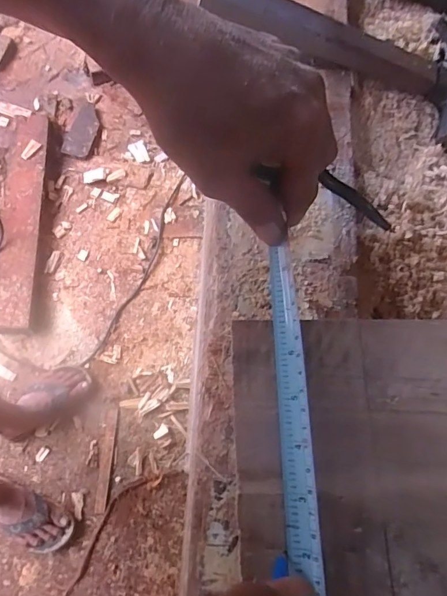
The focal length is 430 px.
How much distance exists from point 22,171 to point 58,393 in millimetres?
672

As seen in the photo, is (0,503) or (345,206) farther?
(0,503)

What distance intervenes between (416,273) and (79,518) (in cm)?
96.3

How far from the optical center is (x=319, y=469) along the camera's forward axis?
0.234m

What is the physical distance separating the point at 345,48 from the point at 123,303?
0.896 metres

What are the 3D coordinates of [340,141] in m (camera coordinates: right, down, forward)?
(0.101, -0.138, 0.396)

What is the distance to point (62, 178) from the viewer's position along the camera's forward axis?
4.239 feet

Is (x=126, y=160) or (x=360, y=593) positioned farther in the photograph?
(x=126, y=160)

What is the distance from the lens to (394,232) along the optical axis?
0.386 metres

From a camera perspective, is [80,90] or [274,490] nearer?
[274,490]

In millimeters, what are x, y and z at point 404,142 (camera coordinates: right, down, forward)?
(169, -148, 432)

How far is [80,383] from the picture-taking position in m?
1.051

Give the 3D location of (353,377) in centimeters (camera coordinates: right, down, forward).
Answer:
(7.2, 4.5, 25.0)

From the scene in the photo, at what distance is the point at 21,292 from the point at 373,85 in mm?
989

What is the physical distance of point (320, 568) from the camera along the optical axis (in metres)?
0.212

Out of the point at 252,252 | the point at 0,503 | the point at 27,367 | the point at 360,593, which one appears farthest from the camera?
the point at 27,367

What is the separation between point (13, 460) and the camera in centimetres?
101.3

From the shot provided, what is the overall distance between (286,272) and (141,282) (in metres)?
0.975

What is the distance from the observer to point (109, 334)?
45.01 inches

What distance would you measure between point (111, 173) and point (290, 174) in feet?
3.841

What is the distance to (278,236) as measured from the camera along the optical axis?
270mm

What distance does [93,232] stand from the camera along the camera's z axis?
48.87 inches

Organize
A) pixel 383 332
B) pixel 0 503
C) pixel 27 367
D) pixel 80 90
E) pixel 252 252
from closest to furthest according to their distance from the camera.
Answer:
1. pixel 383 332
2. pixel 252 252
3. pixel 0 503
4. pixel 27 367
5. pixel 80 90
